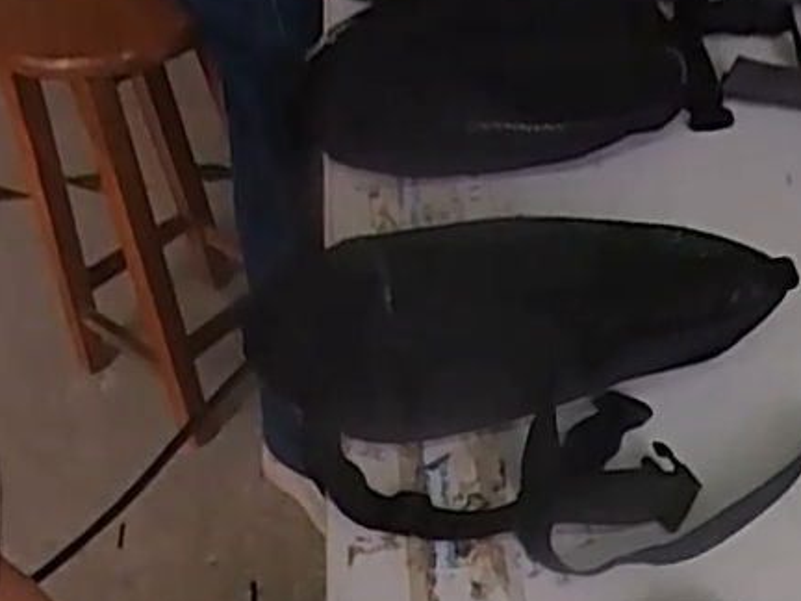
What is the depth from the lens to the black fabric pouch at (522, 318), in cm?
60.0
